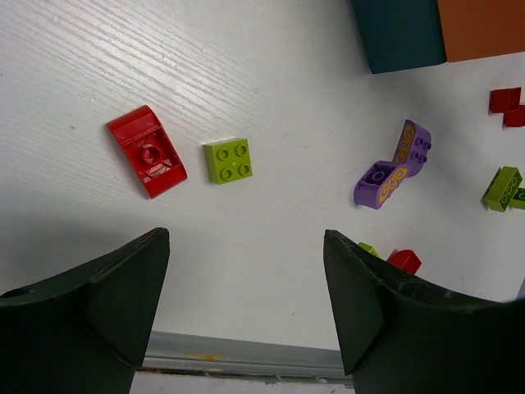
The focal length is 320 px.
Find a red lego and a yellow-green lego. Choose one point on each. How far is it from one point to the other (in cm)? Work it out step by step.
Red lego: pixel (139, 133), depth ≈ 22.2 cm
Yellow-green lego: pixel (228, 162), depth ≈ 25.8 cm
Offset in the image plane ≈ 6.0 cm
Depth offset = 25.8 − 22.2 = 3.6 cm
Total distance = √(offset in the image plane² + depth offset²) = √(6.0² + 3.6²) = 7.0 cm
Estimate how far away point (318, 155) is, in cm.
32.4
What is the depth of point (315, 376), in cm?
39.7
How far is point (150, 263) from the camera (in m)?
0.124
